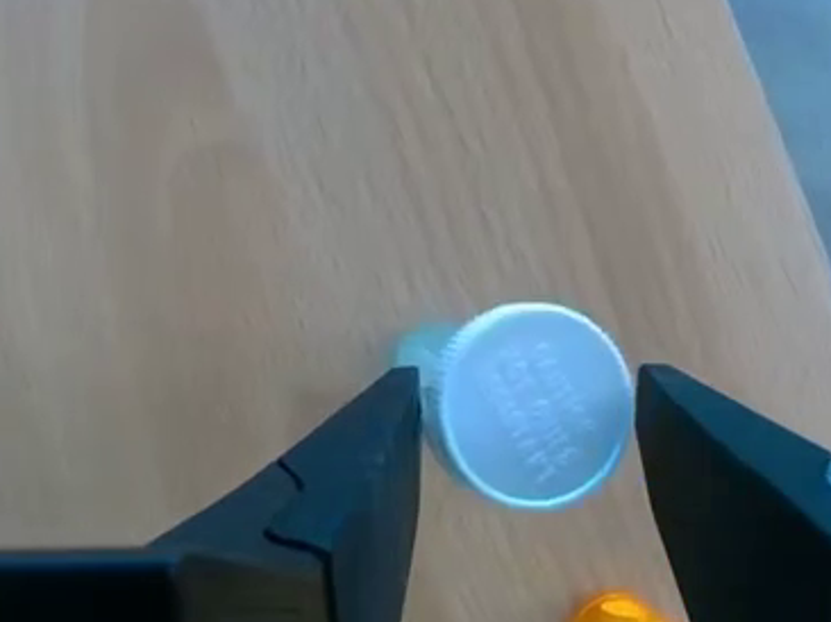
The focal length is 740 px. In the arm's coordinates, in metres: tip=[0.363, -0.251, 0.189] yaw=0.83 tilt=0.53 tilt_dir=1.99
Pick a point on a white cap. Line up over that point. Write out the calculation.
White cap: pixel (530, 396)
Where the gripper would land: (541, 394)
Offset right in the image ≈ -0.004 m
Offset up in the image ≈ 0.000 m
Image right, in the arm's axes = (cos(yaw), sin(yaw)) = (cos(0.83), sin(0.83)) = (0.675, 0.738)
Image up, in the arm's axes = (-sin(yaw), cos(yaw)) = (-0.738, 0.675)
Move = offset right · image right + offset up · image up = -0.004 · (0.675, 0.738) + 0.000 · (-0.738, 0.675) = (-0.003, -0.003) m
Target = tip + move = (0.363, -0.251) + (-0.003, -0.003) = (0.360, -0.254) m
Distance to move = √((-0.003)² + (-0.003)²) = 0.004 m
Lined up already (within 0.02 m)? 0.004 < 0.02, so yes
